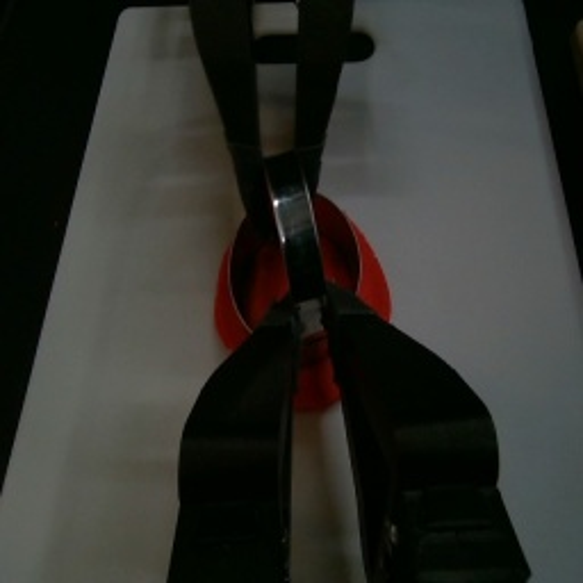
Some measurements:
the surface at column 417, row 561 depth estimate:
2.5 in
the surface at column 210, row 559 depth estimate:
2.5 in
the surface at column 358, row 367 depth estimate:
3.7 in
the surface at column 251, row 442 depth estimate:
2.8 in
